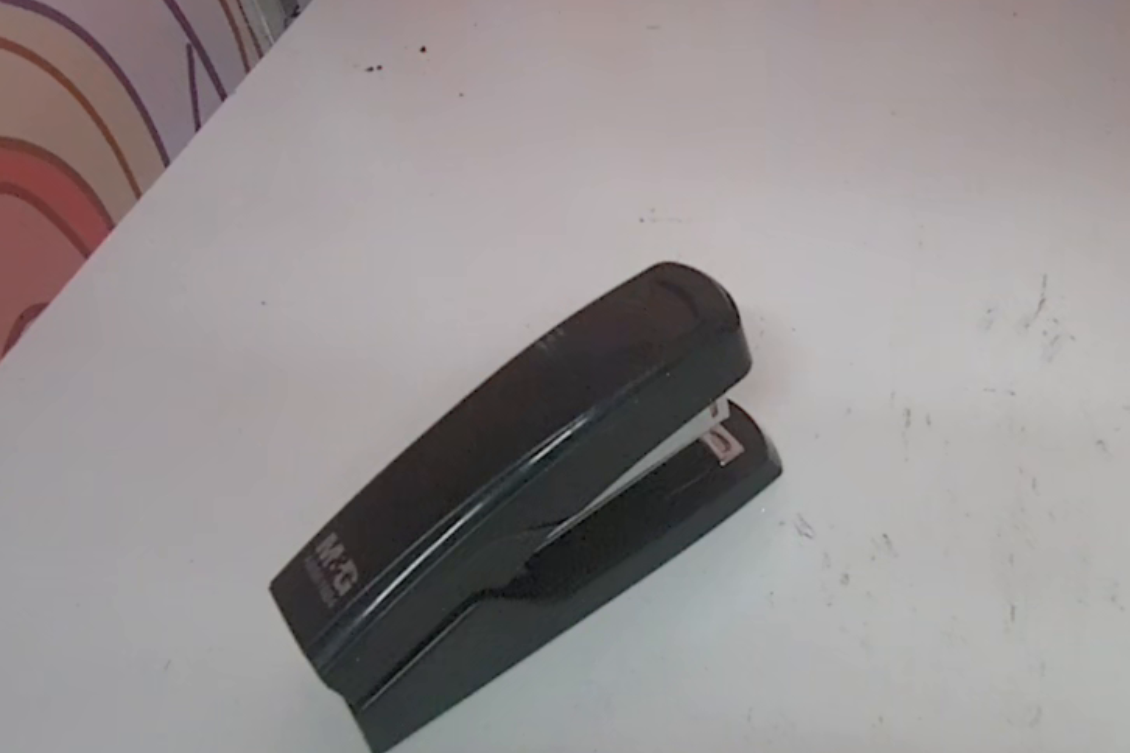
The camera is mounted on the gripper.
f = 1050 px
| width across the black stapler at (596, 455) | 5 centimeters |
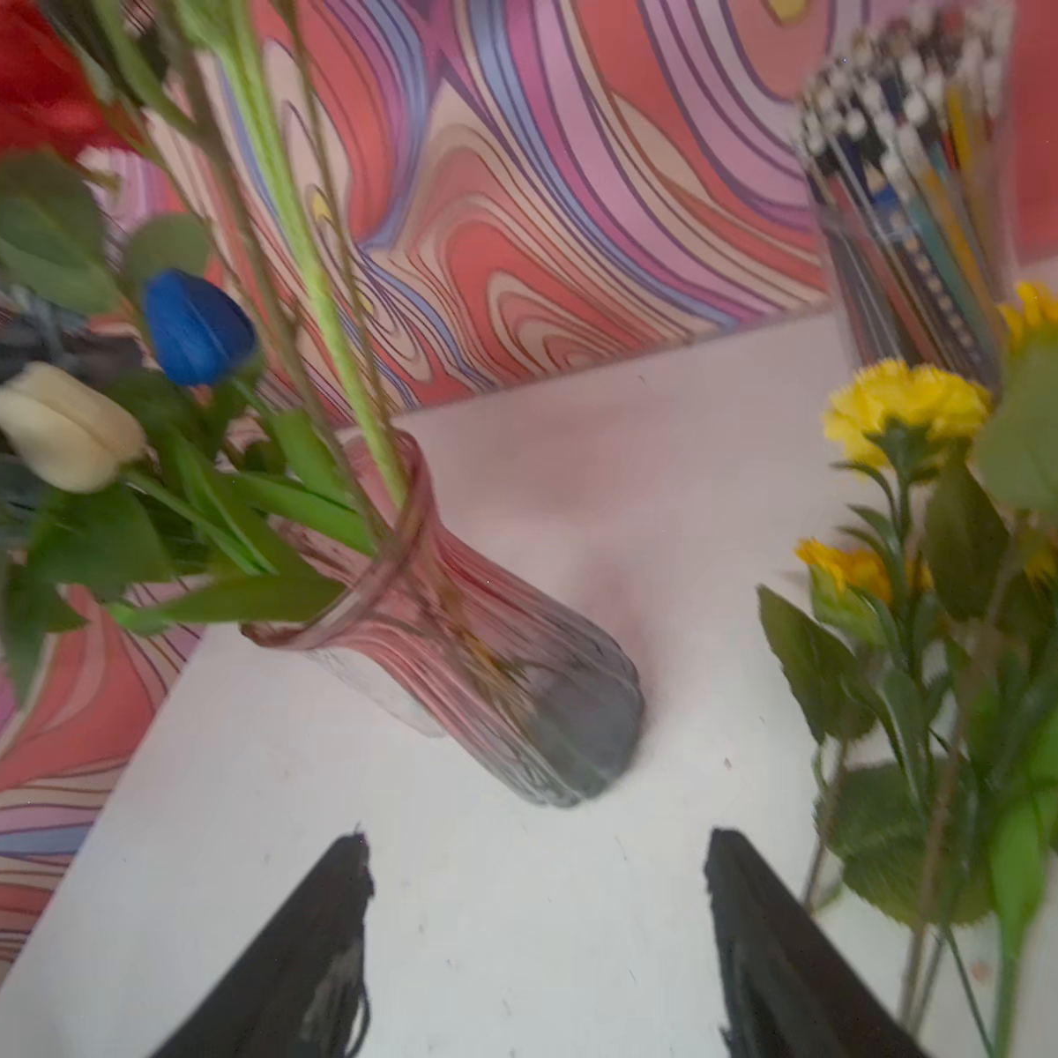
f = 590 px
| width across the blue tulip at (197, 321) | 4 centimeters |
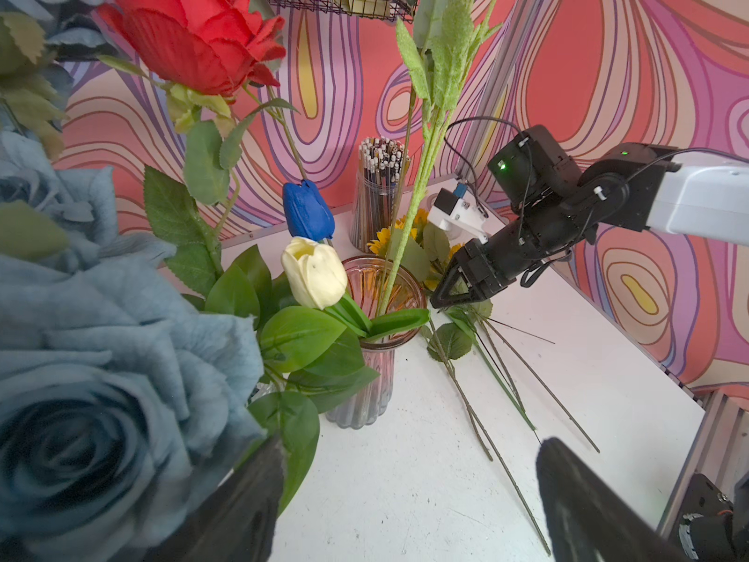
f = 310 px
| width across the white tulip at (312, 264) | 3 centimeters |
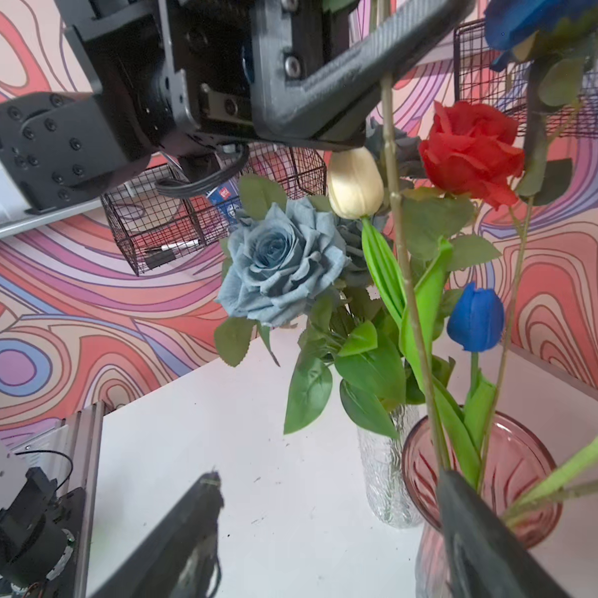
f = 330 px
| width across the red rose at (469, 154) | 6 centimeters |
